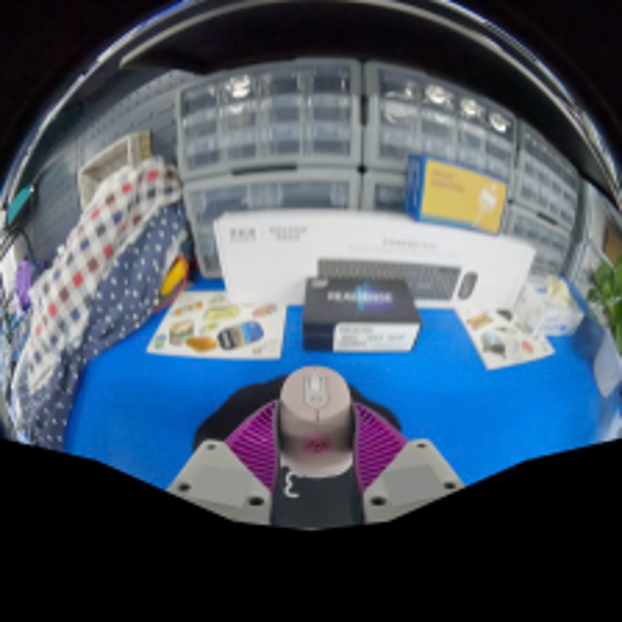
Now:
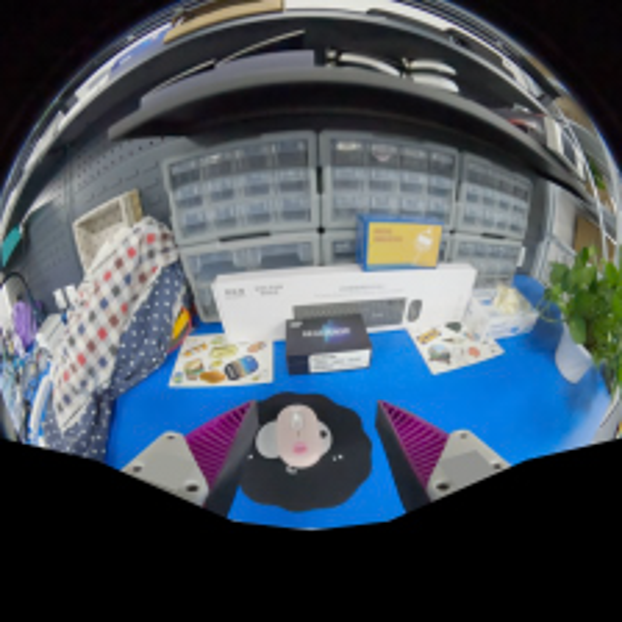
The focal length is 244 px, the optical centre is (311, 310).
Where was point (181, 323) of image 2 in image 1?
[176, 275]
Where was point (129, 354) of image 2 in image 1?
[106, 306]
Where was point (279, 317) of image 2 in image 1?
[298, 273]
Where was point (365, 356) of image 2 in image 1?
[410, 334]
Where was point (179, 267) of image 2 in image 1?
[180, 208]
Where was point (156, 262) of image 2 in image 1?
[156, 202]
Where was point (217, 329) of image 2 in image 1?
[220, 286]
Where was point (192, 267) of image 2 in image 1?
[196, 207]
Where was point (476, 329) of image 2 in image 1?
[529, 320]
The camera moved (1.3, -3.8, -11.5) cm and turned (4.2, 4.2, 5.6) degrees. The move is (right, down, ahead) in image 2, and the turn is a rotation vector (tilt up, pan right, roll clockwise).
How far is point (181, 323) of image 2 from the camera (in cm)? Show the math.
Match in image 1: (176, 275)
Lens distortion: too large to triangulate
Depth ≈ 49.4 cm
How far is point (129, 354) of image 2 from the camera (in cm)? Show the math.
Match in image 1: (106, 306)
Lens distortion: too large to triangulate
Depth ≈ 37.1 cm
